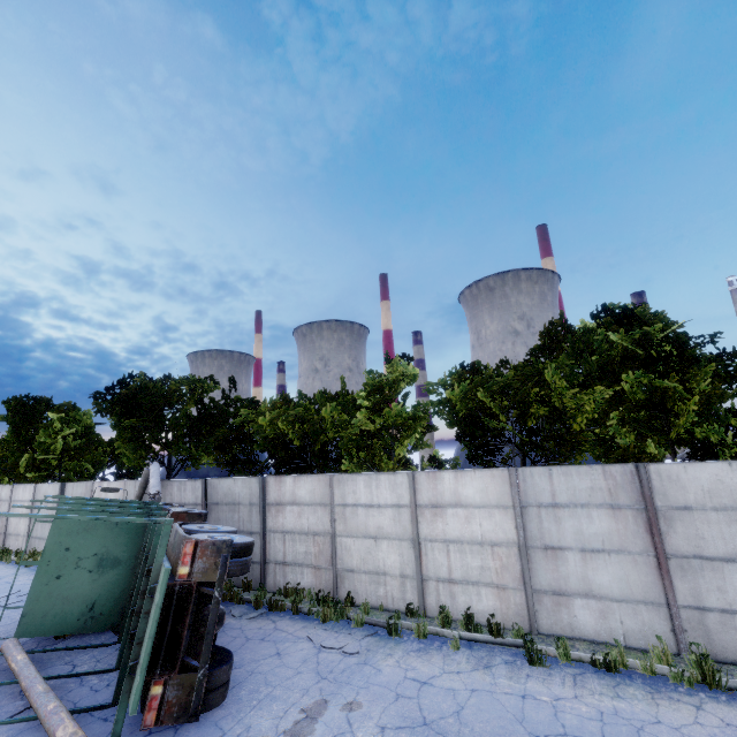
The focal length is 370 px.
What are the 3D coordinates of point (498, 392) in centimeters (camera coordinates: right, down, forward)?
(456, 83, 1297)

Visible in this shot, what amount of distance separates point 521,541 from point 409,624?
11.3ft

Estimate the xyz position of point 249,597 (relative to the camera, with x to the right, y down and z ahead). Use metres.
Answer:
(-3.75, 7.20, 11.60)

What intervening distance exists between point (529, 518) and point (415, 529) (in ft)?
9.83

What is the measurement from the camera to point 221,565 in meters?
6.63

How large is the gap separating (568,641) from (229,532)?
8.02 metres

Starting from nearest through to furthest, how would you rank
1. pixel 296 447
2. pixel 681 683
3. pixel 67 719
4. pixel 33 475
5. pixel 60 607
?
1. pixel 67 719
2. pixel 681 683
3. pixel 60 607
4. pixel 296 447
5. pixel 33 475

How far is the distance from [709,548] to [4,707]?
14.0 meters

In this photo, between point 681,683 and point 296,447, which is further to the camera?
point 296,447

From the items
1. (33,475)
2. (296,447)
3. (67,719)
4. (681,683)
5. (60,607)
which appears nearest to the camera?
(67,719)

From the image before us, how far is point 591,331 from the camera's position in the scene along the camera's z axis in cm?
1497

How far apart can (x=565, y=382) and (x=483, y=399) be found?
9.58 feet

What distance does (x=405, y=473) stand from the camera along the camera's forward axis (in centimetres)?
1068

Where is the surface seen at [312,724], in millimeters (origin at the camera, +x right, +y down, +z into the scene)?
(-919, 5867, 6066)

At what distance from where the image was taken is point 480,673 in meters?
7.22

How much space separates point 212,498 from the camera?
46.3 feet

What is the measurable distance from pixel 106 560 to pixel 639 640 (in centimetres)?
1314

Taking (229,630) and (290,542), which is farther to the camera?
(290,542)

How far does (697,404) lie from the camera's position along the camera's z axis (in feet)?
31.5

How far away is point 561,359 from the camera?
14.3 metres

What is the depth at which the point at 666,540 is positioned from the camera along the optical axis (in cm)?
779

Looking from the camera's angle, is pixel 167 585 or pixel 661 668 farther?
pixel 661 668

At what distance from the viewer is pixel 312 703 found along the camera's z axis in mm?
6613
